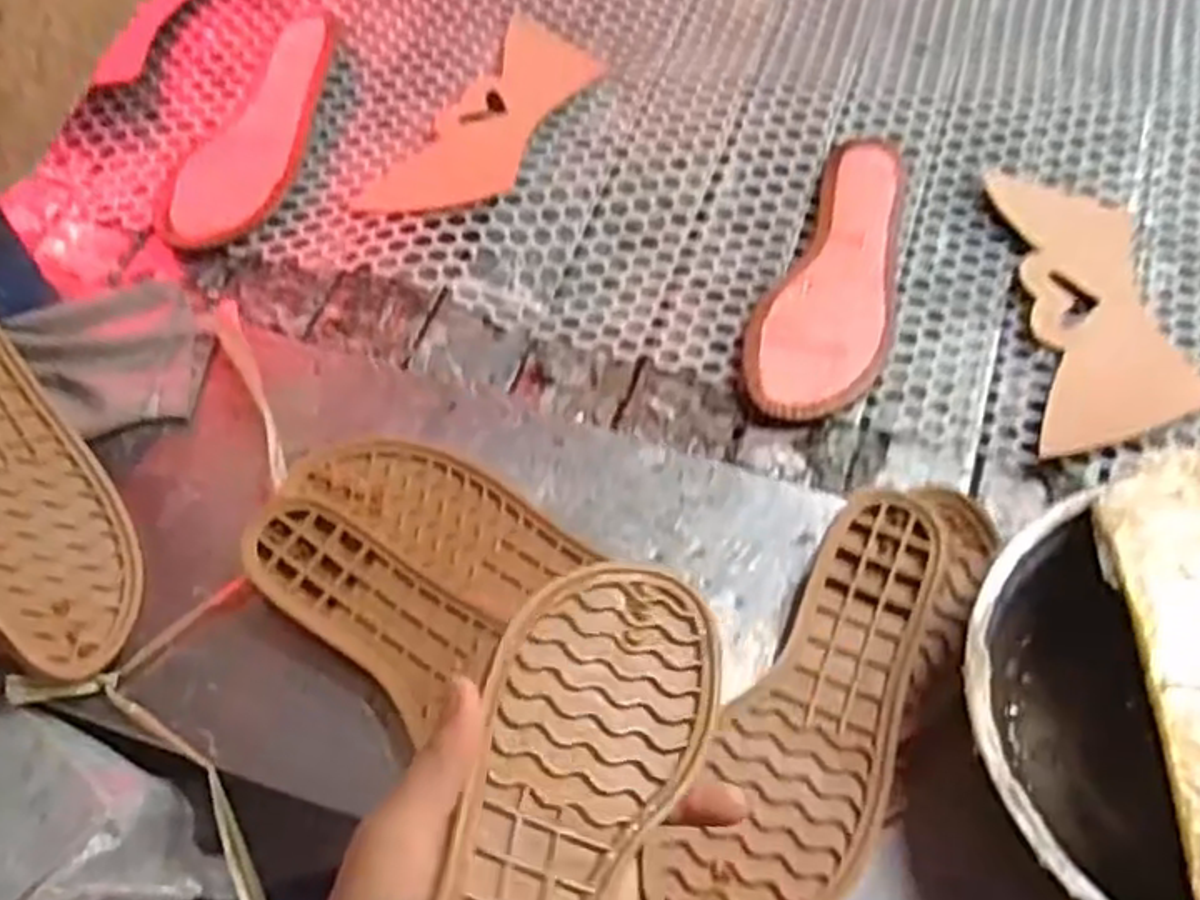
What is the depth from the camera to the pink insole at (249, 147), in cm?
68.5
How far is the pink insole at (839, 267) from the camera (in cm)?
61.4
